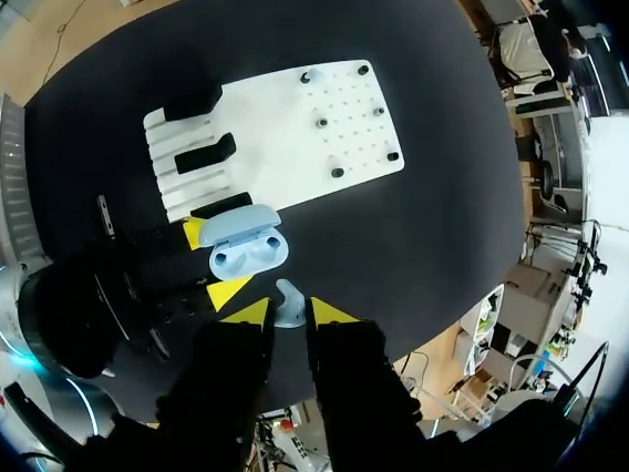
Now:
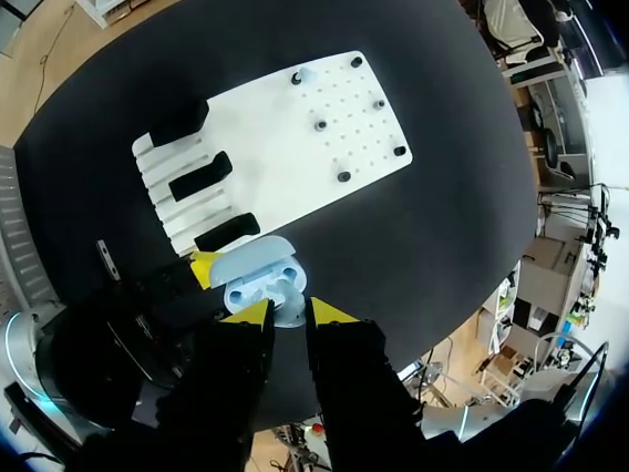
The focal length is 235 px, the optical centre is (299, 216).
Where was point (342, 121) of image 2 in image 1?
[342, 122]
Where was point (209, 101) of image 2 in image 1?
[223, 87]
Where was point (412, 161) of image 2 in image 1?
[404, 167]
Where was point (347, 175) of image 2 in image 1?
[340, 172]
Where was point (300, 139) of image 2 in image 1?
[301, 133]
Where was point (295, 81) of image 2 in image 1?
[303, 80]
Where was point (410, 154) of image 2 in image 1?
[402, 161]
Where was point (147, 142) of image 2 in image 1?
[159, 116]
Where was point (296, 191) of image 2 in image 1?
[291, 180]
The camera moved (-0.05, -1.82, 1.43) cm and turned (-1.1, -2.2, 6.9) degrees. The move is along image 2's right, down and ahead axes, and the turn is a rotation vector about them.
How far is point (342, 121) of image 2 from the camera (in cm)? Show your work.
Same point in image 1: (342, 122)
Lens distortion: too large to triangulate
Depth by eye ≈ 24.1 cm
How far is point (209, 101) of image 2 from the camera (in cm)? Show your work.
Same point in image 1: (223, 87)
Lens distortion: too large to triangulate
Depth by eye ≈ 21.5 cm
